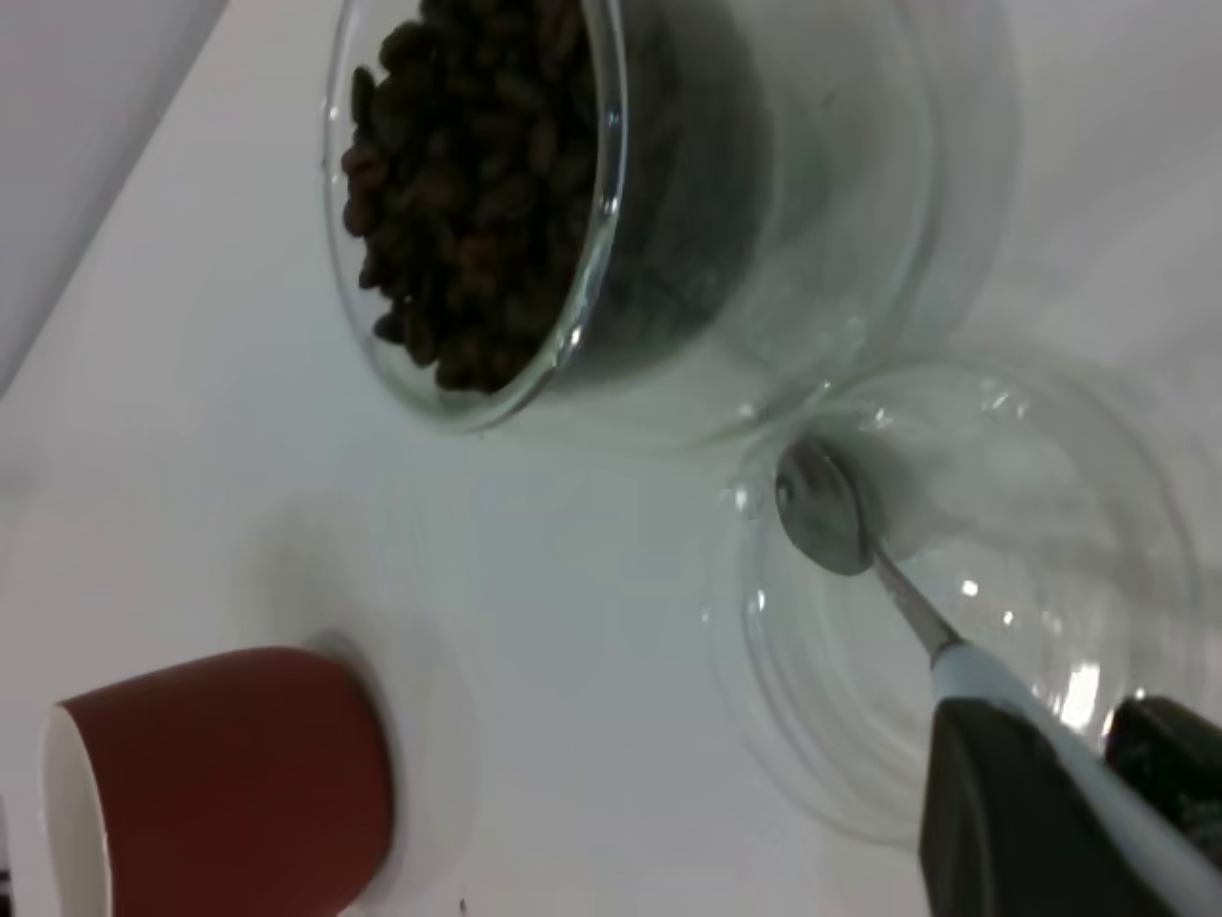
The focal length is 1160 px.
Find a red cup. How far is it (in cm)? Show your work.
Location: (218, 784)
Edge pixels: (44, 782), (390, 782)
Size in the image = 390 − 44 = 346 px
Actual size ≈ 11.0 cm
Distance = focal length × actual size / size in the image = 1160 × 11.0 / 346 = 36.9 cm
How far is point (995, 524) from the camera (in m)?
0.197
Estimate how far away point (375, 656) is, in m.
0.378
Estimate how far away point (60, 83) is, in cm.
49.0
